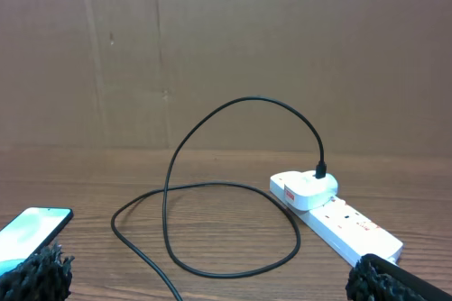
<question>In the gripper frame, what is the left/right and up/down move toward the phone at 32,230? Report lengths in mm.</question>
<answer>248 left, then 174 down</answer>
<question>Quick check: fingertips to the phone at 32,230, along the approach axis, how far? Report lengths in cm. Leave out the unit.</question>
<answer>24.1</answer>
